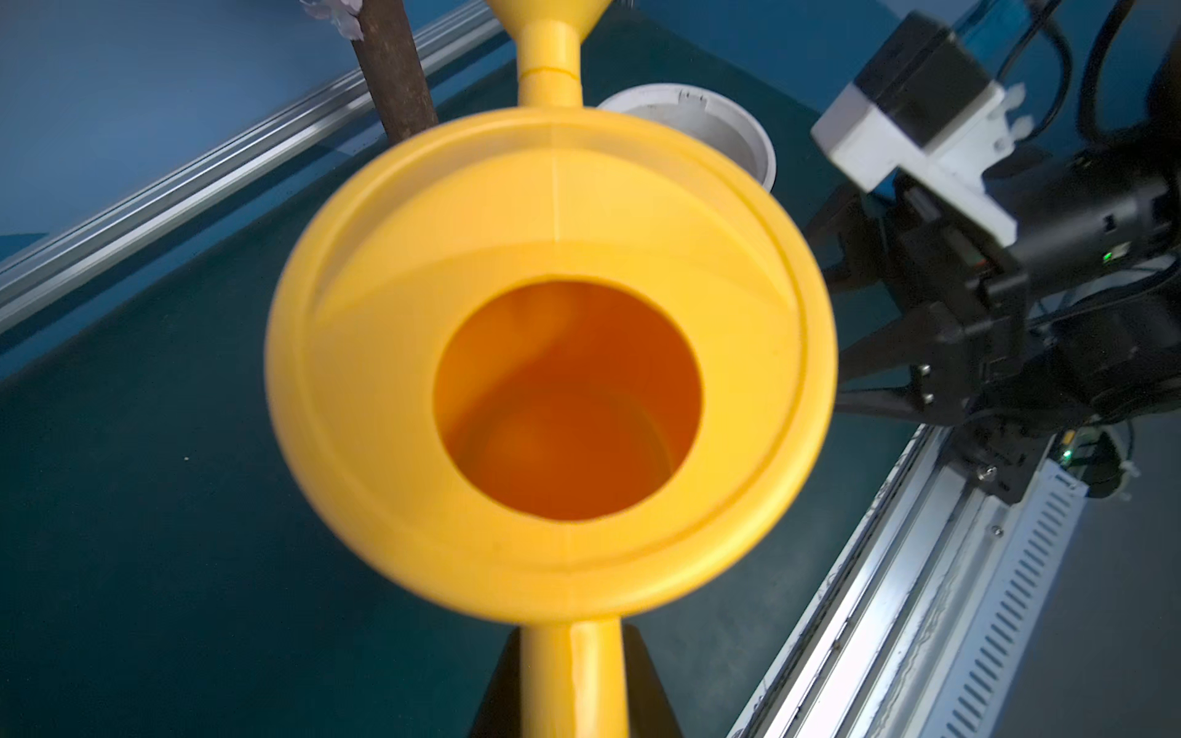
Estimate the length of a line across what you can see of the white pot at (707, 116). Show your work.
True span ≈ 14.3 cm
Edges: (632, 87), (775, 158)
Span in the image = sqrt((775 - 632)^2 + (158 - 87)^2) = 160 px
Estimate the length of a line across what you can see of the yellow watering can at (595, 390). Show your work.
True span ≈ 7.8 cm
Edges: (342, 187), (768, 529)
Span in the image = sqrt((768 - 342)^2 + (529 - 187)^2) = 546 px
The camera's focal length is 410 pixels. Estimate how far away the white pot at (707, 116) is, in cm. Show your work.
Distance from the camera = focal length * true span / span in the image = 410 * 14.3 / 160 = 36.6 cm
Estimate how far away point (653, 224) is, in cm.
6.8
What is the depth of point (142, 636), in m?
0.331
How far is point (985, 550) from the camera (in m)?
0.369
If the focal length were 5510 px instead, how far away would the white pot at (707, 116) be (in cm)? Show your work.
Distance from the camera = focal length * true span / span in the image = 5510 * 14.3 / 160 = 492.5 cm
